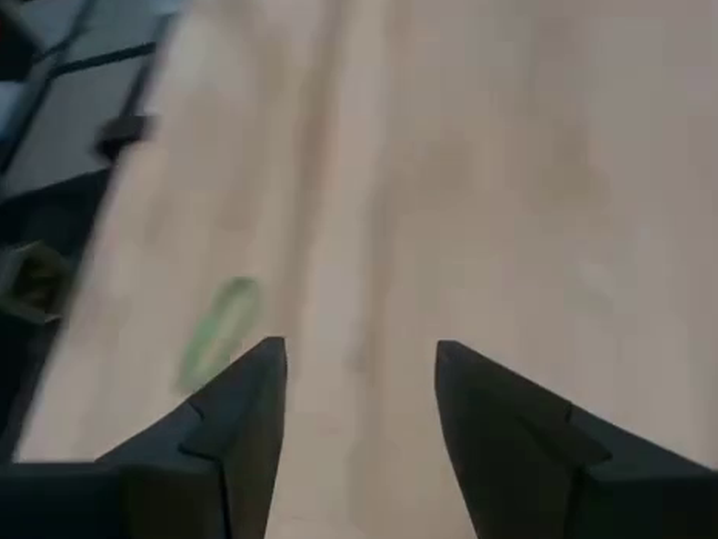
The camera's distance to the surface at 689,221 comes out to 251 millimetres.
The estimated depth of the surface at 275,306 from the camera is 297 millimetres.
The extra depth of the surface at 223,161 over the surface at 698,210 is 115 millimetres.
